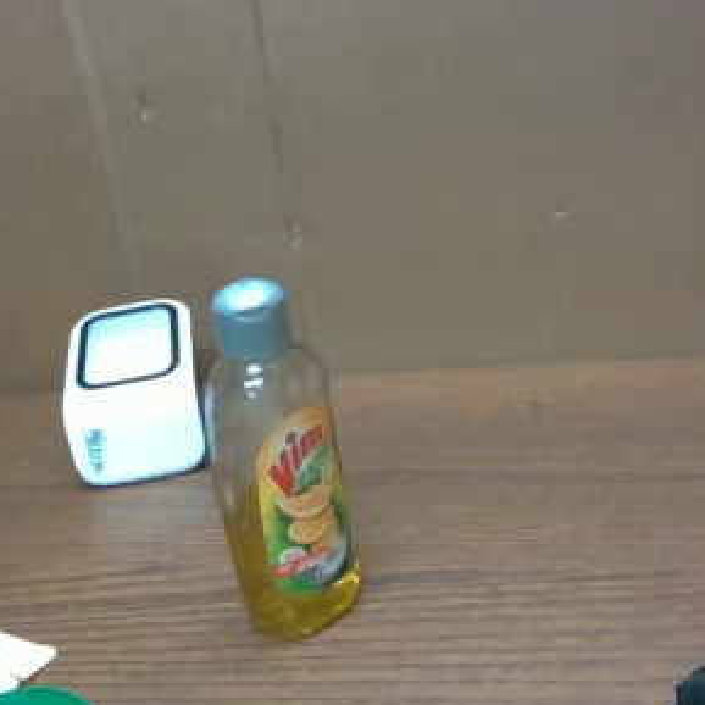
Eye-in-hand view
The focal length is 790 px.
The yellow bottle located at column 267, row 391 is at a depth of 33.0cm.
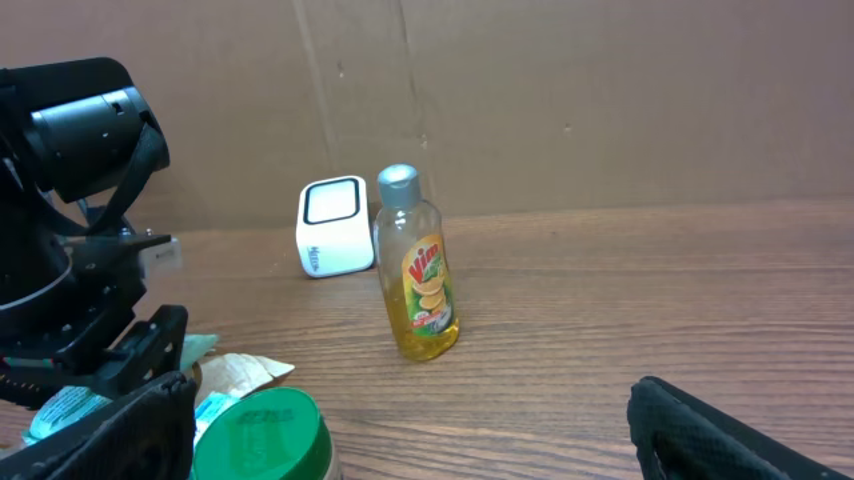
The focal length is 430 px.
The yellow bottle located at column 407, row 227 is at a depth of 33.0cm.
